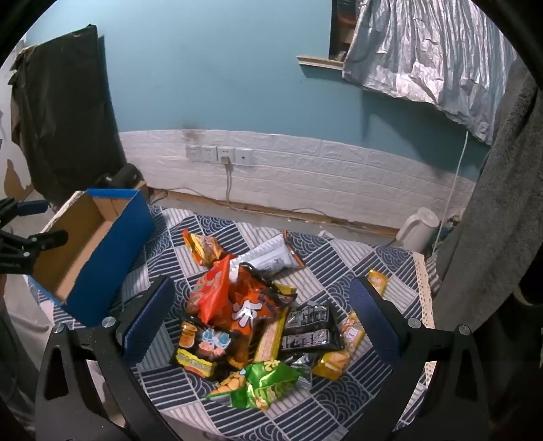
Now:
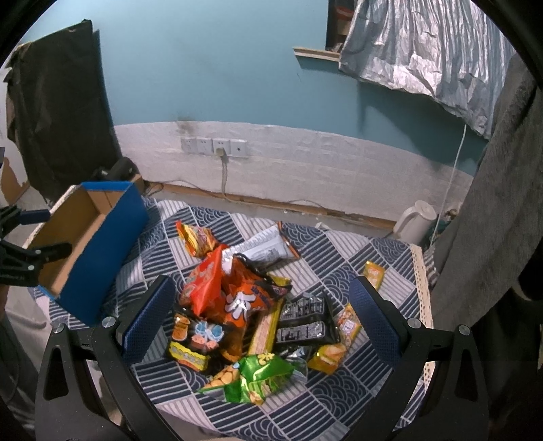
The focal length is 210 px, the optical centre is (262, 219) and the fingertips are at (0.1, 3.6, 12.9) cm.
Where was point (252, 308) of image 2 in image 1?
[258, 317]
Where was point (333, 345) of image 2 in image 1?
[337, 352]
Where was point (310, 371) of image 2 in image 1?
[314, 378]
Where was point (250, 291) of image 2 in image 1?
[257, 299]
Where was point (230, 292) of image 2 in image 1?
[237, 301]
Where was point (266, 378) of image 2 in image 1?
[272, 384]
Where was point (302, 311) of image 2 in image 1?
[307, 319]
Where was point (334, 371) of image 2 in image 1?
[338, 377]
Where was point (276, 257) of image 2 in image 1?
[281, 266]
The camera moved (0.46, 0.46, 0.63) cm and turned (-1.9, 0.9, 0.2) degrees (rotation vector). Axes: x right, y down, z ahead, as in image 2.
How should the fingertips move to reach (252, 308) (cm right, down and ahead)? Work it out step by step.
In image 1: (258, 317)
Lens distortion: small
Corrected for the turn = (258, 317) rotated by (1.9, -0.9, -0.2) degrees = (255, 309)
Disparity in x = 255 - 252 = 3 px, too small to triangulate
Depth: about 25.7 cm
Right of the camera: about -1.4 cm
Down from the camera: about 11.6 cm
Offset = (right, down, depth) - fingertips = (-1.4, 11.6, 25.7) - (0.1, 3.6, 12.9) = (-1.5, 8.0, 12.8) cm
Between the fingers? no
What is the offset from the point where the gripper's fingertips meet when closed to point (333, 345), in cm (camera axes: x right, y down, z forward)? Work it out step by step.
In image 1: (337, 352)
Lens distortion: too large to triangulate
Depth: about 26.1 cm
Right of the camera: about 10.7 cm
Down from the camera: about 18.9 cm
Offset = (right, down, depth) - fingertips = (10.7, 18.9, 26.1) - (0.1, 3.6, 12.9) = (10.6, 15.3, 13.2) cm
Between the fingers? no
